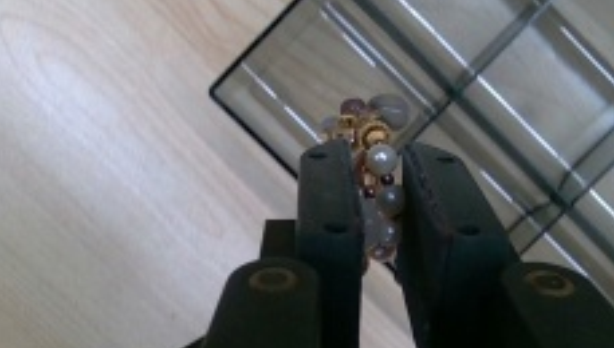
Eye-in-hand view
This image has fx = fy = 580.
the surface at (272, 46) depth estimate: 0.232 meters
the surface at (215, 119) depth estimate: 0.237 meters
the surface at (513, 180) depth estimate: 0.234 meters
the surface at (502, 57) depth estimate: 0.227 meters
